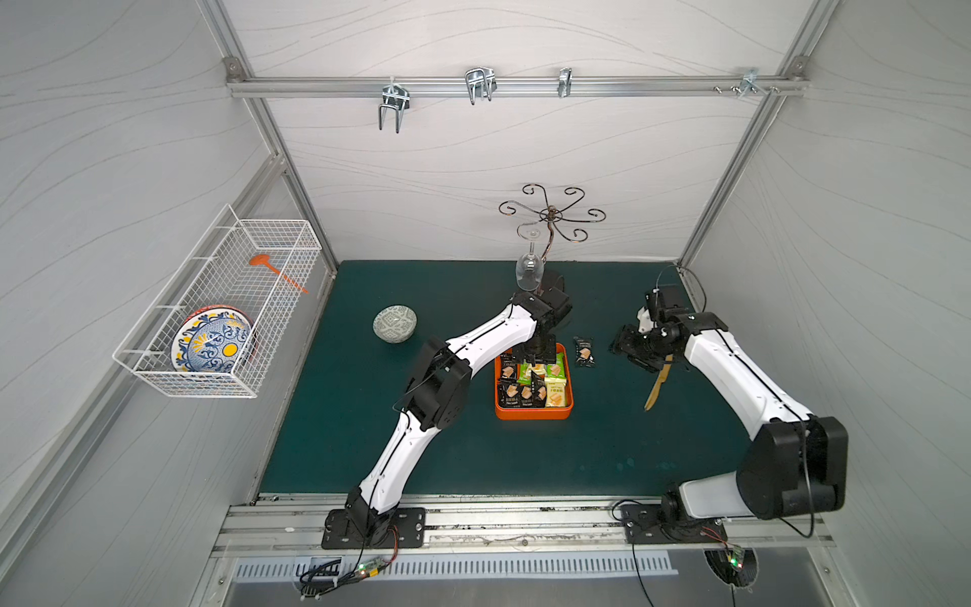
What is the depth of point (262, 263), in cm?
78.6
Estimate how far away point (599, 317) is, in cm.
83.8
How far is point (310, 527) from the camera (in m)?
0.760
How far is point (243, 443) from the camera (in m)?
0.821
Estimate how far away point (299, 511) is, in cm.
77.9
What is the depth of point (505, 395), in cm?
90.8
